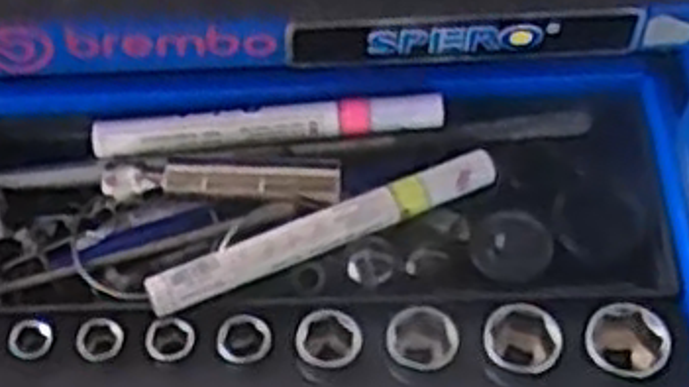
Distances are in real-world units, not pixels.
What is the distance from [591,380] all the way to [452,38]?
0.448 ft

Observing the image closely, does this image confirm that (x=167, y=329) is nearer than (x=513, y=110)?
Yes

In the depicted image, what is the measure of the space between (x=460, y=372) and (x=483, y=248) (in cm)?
5.1

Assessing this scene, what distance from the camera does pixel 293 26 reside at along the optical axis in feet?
1.509

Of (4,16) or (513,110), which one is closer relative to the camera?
(4,16)

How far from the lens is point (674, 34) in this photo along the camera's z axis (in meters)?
0.471

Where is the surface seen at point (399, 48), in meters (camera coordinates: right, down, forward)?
(0.021, -0.055, 0.471)

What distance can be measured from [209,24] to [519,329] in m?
0.163

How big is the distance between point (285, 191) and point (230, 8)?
73 millimetres

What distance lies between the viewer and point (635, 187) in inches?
19.20

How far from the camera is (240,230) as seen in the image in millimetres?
465

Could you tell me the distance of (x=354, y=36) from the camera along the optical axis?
469mm

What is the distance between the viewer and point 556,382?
450 mm

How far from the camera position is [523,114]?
50.5 centimetres

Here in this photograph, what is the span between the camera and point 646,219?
0.480 metres

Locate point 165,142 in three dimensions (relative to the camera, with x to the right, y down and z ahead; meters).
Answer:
(-0.072, -0.021, 0.494)

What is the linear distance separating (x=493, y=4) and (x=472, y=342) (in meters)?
0.123

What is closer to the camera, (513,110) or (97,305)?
(97,305)

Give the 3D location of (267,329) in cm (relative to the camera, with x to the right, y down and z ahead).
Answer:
(-2.8, 5.0, 45.3)

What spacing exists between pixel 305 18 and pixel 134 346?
138 millimetres

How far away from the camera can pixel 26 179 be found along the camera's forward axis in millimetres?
496
